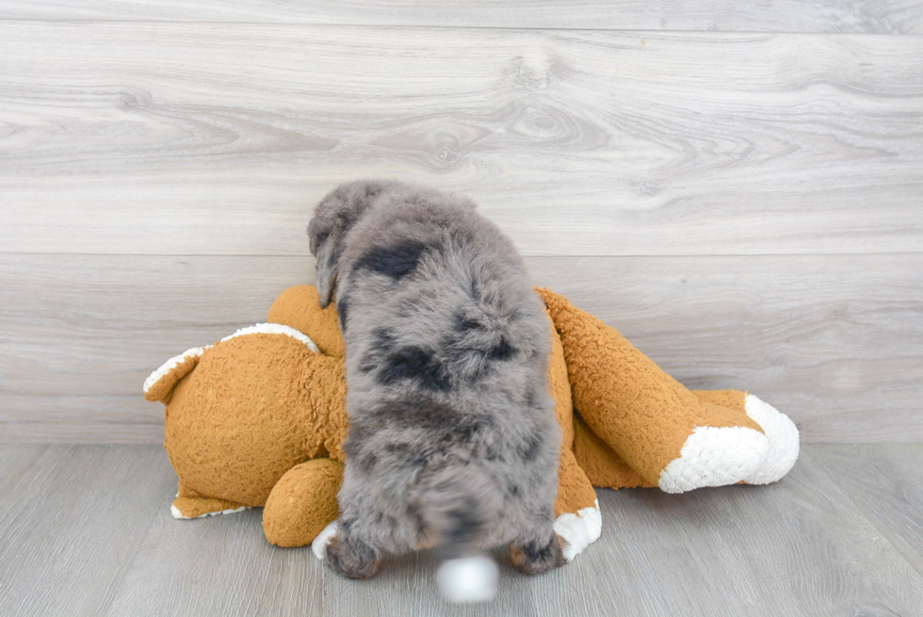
direct distance the gray puppy at column 438, row 384–the brown plush toy at column 299, row 422 (mm) ... 174
range to the gray puppy (mm) ... 545
the brown plush toy at column 299, row 422 farther than the surface at column 483, row 418 by (mm) ... 115
